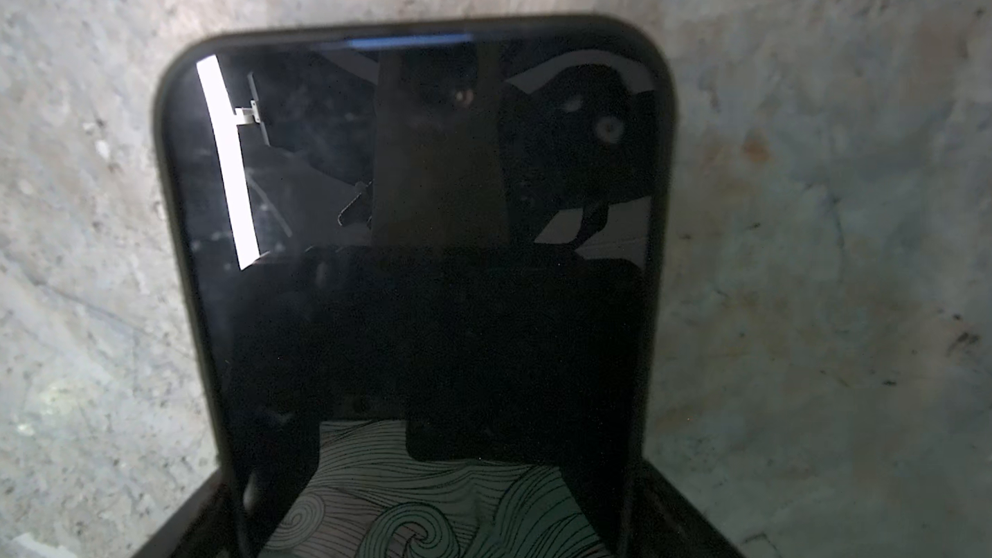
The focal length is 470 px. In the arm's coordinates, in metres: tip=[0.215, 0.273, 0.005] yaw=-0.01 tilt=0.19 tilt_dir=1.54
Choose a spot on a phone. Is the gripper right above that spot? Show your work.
Phone: pixel (440, 534)
Spot straight below the gripper: (423, 488)
Gap right in the image ~ 0.003 m
Gap up in the image ~ -0.002 m
Image right, in the arm's axes = (cos(yaw), sin(yaw)) = (cos(-0.01), sin(-0.01)) = (1.000, -0.010)
Image up, in the arm's axes = (-sin(yaw), cos(yaw)) = (0.010, 1.000)
Move = gap right * image right + gap up * image up = 0.003 * (1.000, -0.010) + (-0.002) * (0.010, 1.000) = (0.003, -0.002) m
Goal = tip + move = (0.215, 0.273) + (0.003, -0.002) = (0.218, 0.271) m
Distance to move = sqrt(0.003**2 + (-0.002)**2) = 0.004 m
Lined up (within 0.02 m)? 0.004 < 0.02, so yes
